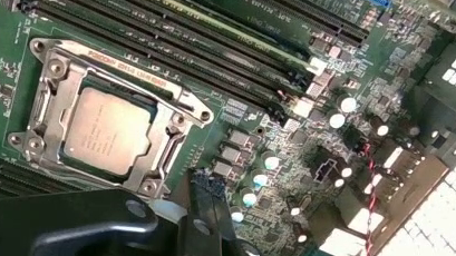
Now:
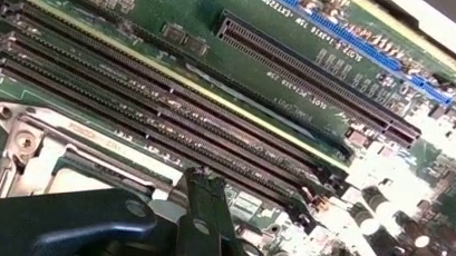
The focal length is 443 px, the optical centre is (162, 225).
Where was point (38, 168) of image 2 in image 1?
[67, 89]
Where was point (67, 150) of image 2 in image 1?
[88, 73]
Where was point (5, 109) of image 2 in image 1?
[39, 44]
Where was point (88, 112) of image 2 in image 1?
[102, 40]
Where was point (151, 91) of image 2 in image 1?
[149, 19]
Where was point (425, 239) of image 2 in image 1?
[385, 128]
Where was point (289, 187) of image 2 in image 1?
[267, 92]
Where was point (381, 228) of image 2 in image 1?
[348, 123]
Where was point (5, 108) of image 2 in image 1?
[39, 43]
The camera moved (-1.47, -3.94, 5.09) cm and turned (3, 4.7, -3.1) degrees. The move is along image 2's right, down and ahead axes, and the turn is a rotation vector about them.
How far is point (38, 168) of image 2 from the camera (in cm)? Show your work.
Same point in image 1: (67, 89)
Lens distortion: small
Corrected for the turn = (67, 89) rotated by (-3, -4.7, 3.1) degrees = (37, 106)
Shift in y = 106 - 168 = -62 px
Pixels from centre = 106 - 225 = -119 px
Depth = (focal length * move down - pixels from centre * move ahead) / shift = (443 * (-3.94) - (-119) * 5.09) / (-62) = (-1745.42 - (-605.71)) / (-62) = -1139.71 / (-62) = 18.4 cm
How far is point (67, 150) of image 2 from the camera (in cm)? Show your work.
Same point in image 1: (88, 73)
Lens distortion: small
Corrected for the turn = (88, 73) rotated by (-3, -4.7, 3.1) degrees = (59, 92)
Shift in y = 92 - 150 = -58 px
Pixels from centre = 92 - 225 = -133 px
Depth = (focal length * move down - pixels from centre * move ahead) / shift = (443 * (-3.94) - (-133) * 5.09) / (-58) = (-1745.42 - (-676.97)) / (-58) = -1068.45 / (-58) = 18.4 cm
